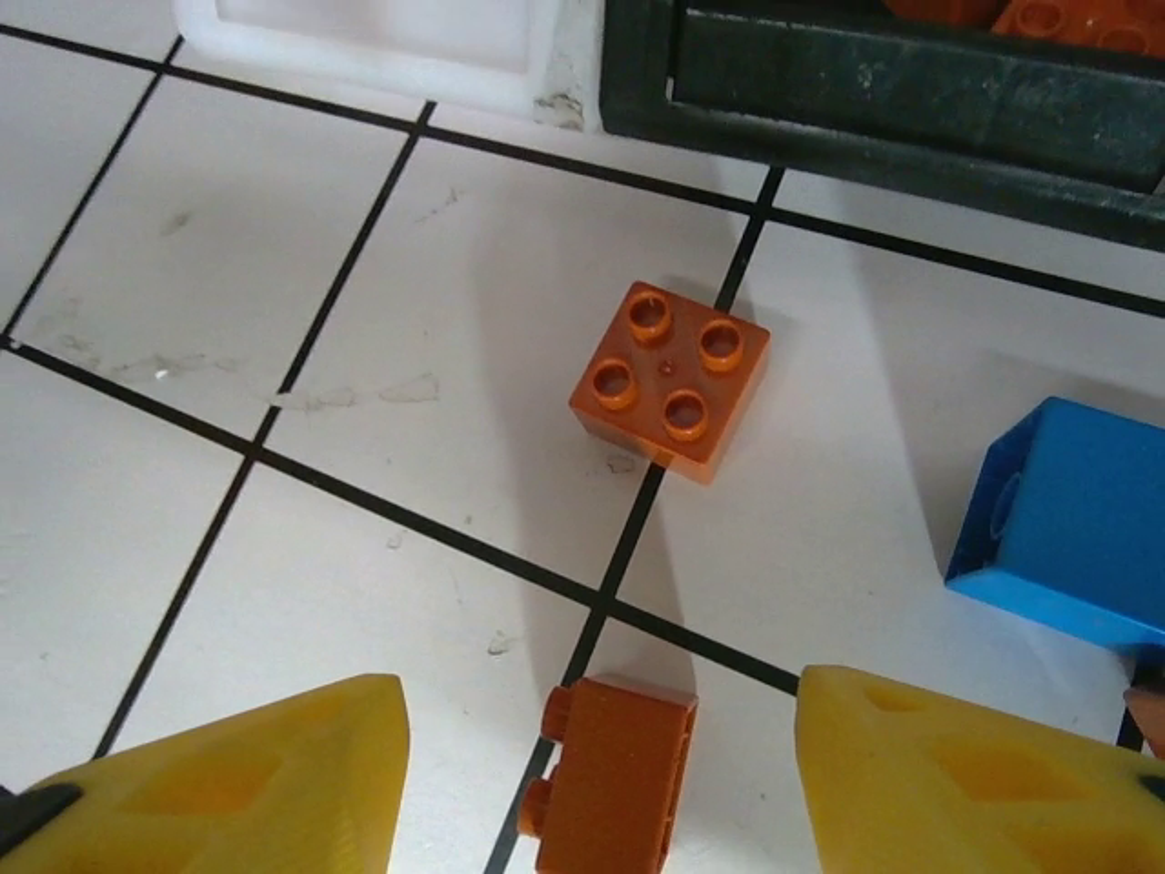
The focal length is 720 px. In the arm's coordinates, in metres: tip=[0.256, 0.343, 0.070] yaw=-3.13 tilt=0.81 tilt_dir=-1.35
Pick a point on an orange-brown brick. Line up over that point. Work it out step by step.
Orange-brown brick: at (601, 814)
Going straight down, the gripper lands at: (637, 703)
Error right in the picture ≈ -0.006 m
Error up in the picture ≈ -0.018 m
Picture right, in the arm's axes = (cos(yaw), sin(yaw)) = (cos(-3.13), sin(-3.13)) = (-1.000, -0.012)
Picture up, in the arm's axes = (-sin(yaw), cos(yaw)) = (0.012, -1.000)
Move = error right × picture right + error up × picture up = -0.006 × (-1.000, -0.012) + (-0.018) × (0.012, -1.000) = (0.006, 0.018) m
Goal = tip + move = (0.256, 0.343) + (0.006, 0.018) = (0.262, 0.361) m
Length of the move = √(0.006² + 0.018²) = 0.019 m
Lined up before moving (within 0.02 m)? 0.019 < 0.02, so yes
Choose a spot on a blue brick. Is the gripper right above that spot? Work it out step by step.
Blue brick: at (1062, 538)
Going straight down, the gripper lands at: (637, 703)
Error right in the picture ≈ 0.070 m
Error up in the picture ≈ 0.024 m
Picture right, in the arm's axes = (cos(yaw), sin(yaw)) = (cos(-3.13), sin(-3.13)) = (-1.000, -0.012)
Picture up, in the arm's axes = (-sin(yaw), cos(yaw)) = (0.012, -1.000)
Move = error right × picture right + error up × picture up = 0.070 × (-1.000, -0.012) + 0.024 × (0.012, -1.000) = (-0.070, -0.025) m
Goal = tip + move = (0.256, 0.343) + (-0.070, -0.025) = (0.186, 0.318) m
Length of the move = √((-0.070)² + (-0.025)²) = 0.074 m
Lined up (within 0.02 m)? 0.074 ≥ 0.02, so no
